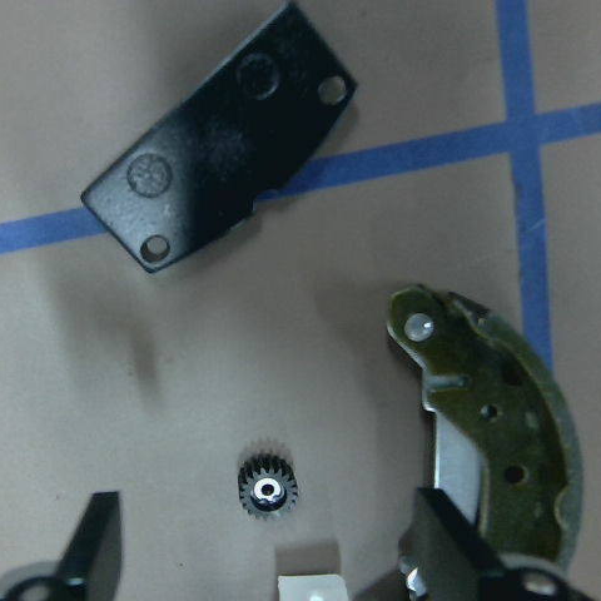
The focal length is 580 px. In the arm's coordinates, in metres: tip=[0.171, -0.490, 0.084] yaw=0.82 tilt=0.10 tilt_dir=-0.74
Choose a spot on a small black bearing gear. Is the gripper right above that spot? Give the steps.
Small black bearing gear: pixel (268, 485)
Spot straight below the gripper: (254, 432)
Gap right in the image ≈ 0.006 m
Gap up in the image ≈ -0.021 m
Image right, in the arm's axes = (cos(yaw), sin(yaw)) = (cos(0.82), sin(0.82)) = (0.682, 0.731)
Image up, in the arm's axes = (-sin(yaw), cos(yaw)) = (-0.731, 0.682)
Move = gap right * image right + gap up * image up = 0.006 * (0.682, 0.731) + (-0.021) * (-0.731, 0.682) = (0.019, -0.010) m
Goal = tip + move = (0.171, -0.490) + (0.019, -0.010) = (0.190, -0.500) m
Length of the move = sqrt(0.019^2 + (-0.010)^2) = 0.021 m
Lined up (within 0.02 m)? 0.021 >= 0.02, so no
